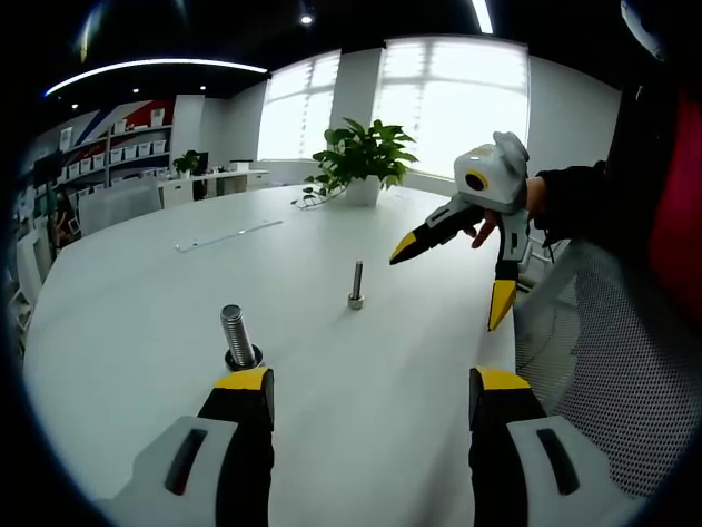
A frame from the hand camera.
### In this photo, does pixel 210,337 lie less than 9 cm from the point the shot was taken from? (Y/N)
N

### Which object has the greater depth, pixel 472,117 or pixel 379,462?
Pixel 472,117

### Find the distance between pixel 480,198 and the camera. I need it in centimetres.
About 22.5 cm

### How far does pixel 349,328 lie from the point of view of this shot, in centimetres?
About 26.0 cm

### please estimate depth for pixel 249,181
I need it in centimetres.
About 287.9 cm

